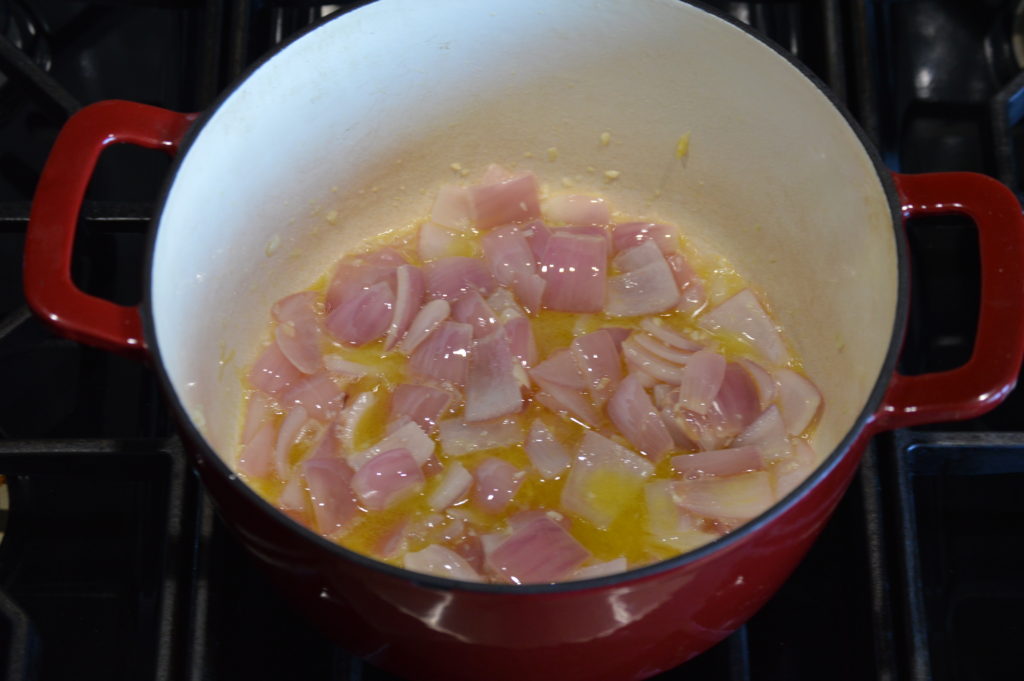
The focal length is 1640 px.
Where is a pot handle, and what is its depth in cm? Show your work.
Pixel: (65, 220)
Endpoints: (62, 335), (112, 99)
Apparent size = √((112 - 62)² + (335 - 99)²) = 241 px
True size ≈ 7.6 cm
Depth = focal length · true size / apparent size = 1640 · 7.6 / 241 = 51.7 cm
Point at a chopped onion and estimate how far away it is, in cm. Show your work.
Pixel: (537, 554)
Endpoints: (486, 562), (586, 549)
Apparent size = √((586 - 486)² + (562 - 549)²) = 101 px
True size ≈ 3.3 cm
Depth = focal length · true size / apparent size = 1640 · 3.3 / 101 = 53.6 cm
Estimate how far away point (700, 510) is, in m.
0.563
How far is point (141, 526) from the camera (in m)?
0.580
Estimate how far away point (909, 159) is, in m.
0.656
